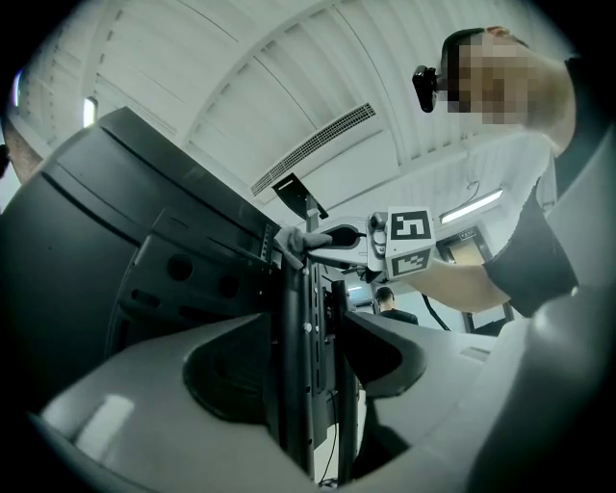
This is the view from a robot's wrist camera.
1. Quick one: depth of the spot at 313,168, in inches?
Somewhere near 49.8 inches.
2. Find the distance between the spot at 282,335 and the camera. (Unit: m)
Its depth is about 0.192 meters.
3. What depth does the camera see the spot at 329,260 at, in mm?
Estimated at 225 millimeters.
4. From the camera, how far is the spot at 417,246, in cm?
It's 15.4 centimeters away.
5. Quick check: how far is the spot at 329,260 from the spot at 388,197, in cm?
217.7 centimeters
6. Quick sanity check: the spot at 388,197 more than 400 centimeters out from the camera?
no
